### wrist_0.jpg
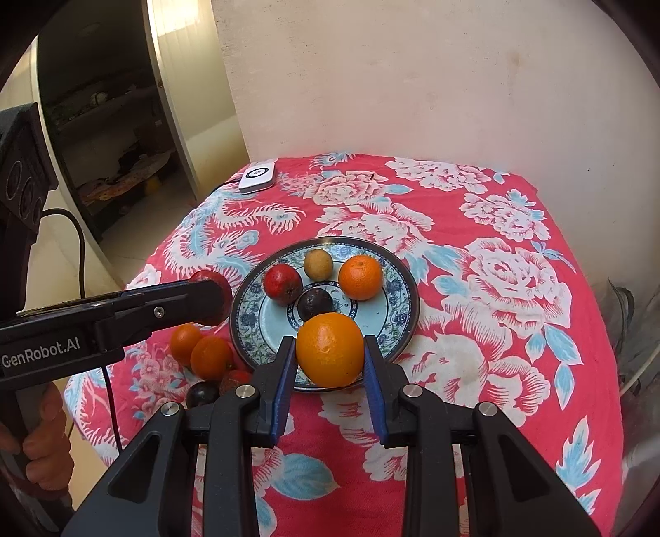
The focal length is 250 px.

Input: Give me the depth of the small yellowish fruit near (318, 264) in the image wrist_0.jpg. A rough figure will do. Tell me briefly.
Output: Around 21 cm.
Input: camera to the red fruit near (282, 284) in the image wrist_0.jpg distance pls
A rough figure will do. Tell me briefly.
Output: Approximately 19 cm.
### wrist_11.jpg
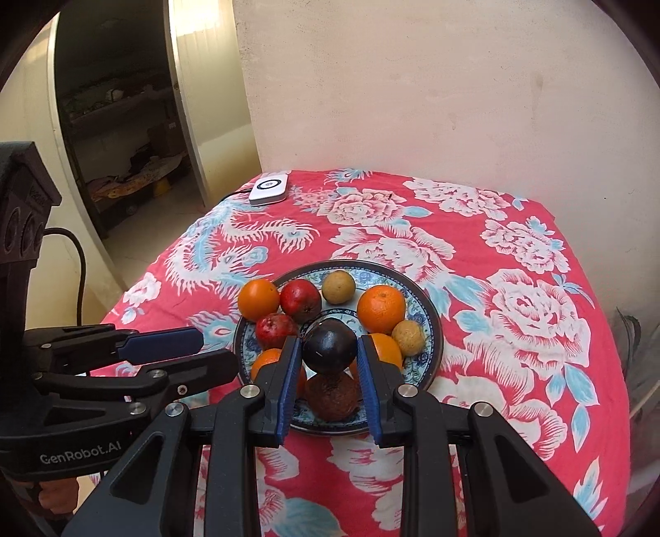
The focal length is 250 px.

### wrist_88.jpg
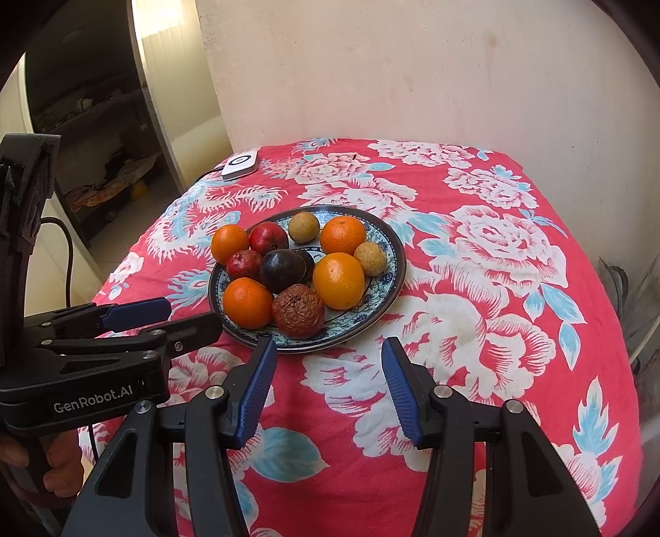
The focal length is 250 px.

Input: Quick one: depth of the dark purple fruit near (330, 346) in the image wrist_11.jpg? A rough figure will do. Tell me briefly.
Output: 11 cm from the camera.
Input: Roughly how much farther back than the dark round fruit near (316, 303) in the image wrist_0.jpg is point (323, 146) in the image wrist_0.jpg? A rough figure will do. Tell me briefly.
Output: Something like 25 cm.
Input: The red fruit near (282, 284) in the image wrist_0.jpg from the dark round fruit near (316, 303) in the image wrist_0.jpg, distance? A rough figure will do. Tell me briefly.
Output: I get 3 cm.
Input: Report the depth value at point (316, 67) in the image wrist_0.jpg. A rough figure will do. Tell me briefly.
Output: Point (316, 67) in the image wrist_0.jpg sits about 32 cm away.
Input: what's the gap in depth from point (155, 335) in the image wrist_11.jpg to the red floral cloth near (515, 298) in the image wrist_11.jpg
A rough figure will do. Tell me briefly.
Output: Depth difference is 7 cm.
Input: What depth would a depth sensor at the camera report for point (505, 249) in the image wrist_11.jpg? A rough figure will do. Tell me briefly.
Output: Estimated at 24 cm.
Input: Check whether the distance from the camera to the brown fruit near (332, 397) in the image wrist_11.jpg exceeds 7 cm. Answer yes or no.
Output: Yes.
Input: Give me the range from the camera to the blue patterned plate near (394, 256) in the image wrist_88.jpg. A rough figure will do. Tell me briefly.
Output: It's about 18 cm away.
